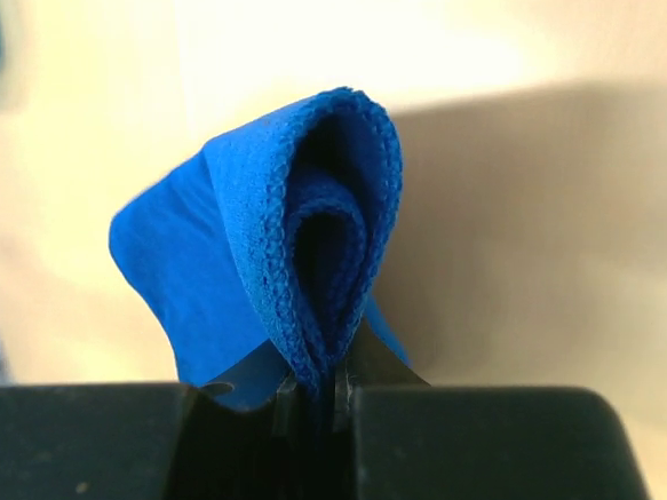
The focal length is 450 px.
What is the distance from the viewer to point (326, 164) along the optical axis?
0.10m

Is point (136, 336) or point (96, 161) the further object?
point (136, 336)

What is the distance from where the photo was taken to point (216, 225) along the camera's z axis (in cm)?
25.1

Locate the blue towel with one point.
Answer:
(311,241)

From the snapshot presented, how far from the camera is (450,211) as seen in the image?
193 millimetres

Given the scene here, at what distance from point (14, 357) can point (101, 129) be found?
0.50 metres

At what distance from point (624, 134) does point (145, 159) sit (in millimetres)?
284

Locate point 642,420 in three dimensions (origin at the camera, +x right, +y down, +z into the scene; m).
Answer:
(0.121, 0.067, 0.172)

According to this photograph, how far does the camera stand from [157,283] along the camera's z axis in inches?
11.59

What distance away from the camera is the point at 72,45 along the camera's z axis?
326 millimetres

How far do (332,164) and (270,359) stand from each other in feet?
0.15

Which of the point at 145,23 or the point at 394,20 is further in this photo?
the point at 145,23

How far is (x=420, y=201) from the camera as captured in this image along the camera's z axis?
0.20 meters

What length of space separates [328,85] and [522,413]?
199 millimetres

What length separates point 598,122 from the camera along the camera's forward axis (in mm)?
151

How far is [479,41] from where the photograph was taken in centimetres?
16.6

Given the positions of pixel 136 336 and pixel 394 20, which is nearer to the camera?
pixel 394 20

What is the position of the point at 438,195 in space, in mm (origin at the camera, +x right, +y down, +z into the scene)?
(45, -24, 194)
